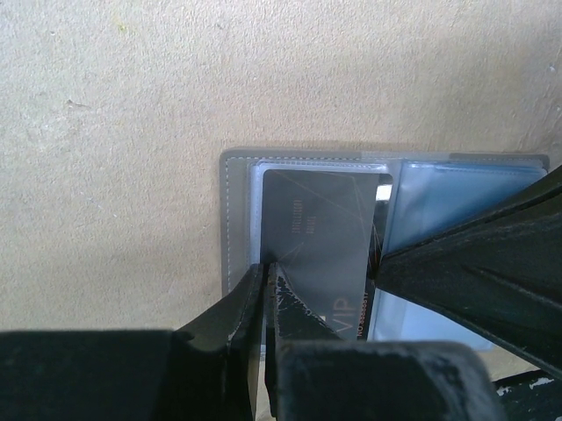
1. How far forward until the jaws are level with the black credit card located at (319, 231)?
about 0.013 metres
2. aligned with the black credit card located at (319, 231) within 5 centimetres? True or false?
true
